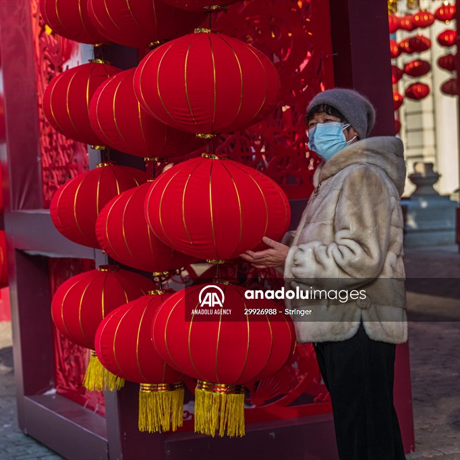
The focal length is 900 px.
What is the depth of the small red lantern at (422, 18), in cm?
1406.2
